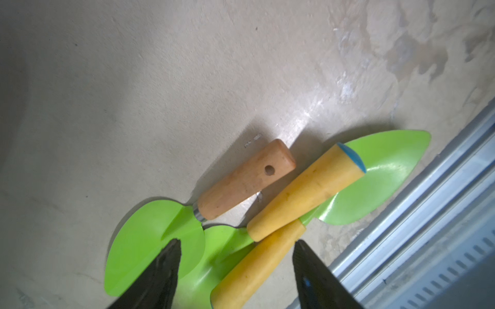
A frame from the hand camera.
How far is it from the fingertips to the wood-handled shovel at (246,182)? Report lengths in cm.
4.1cm, roughly.

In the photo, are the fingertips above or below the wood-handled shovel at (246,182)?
In the photo, the fingertips are below the wood-handled shovel at (246,182).

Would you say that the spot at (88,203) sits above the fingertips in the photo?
Yes.

